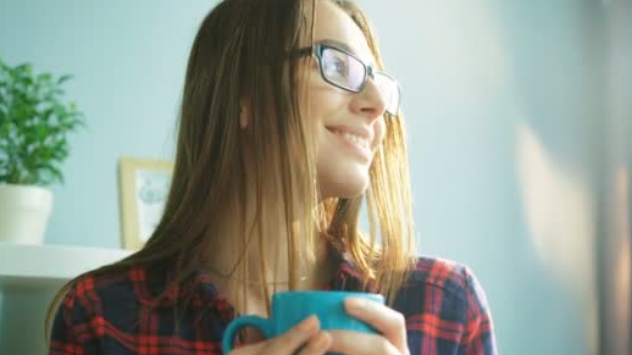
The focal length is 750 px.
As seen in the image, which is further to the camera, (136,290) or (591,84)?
(591,84)

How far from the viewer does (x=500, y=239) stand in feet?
7.50

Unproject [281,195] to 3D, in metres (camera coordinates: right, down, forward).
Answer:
(-0.04, 0.02, 0.95)

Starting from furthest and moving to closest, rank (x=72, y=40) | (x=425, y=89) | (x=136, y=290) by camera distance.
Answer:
(x=425, y=89) > (x=72, y=40) > (x=136, y=290)

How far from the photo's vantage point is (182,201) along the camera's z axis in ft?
3.27

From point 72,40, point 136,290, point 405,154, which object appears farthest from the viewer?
point 72,40

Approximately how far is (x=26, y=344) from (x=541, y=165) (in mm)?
1695

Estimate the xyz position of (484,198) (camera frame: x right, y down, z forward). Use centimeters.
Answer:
(51, 6, 227)

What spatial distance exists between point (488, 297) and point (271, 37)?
1.47 m

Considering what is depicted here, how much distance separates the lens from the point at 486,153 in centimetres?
230

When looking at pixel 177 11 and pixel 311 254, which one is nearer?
pixel 311 254

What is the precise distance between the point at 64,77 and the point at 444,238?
119 cm

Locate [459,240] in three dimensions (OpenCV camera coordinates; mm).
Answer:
(416, 184, 2196)

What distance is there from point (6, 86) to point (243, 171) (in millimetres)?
595

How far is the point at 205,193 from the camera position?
3.25 feet

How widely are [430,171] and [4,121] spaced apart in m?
1.23

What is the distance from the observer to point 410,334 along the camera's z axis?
93 centimetres

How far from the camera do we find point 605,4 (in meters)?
2.49

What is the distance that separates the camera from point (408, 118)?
2.15m

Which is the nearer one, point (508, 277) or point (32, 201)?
point (32, 201)

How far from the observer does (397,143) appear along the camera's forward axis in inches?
43.4

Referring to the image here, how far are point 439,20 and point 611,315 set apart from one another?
104 cm

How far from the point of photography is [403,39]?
7.13 ft
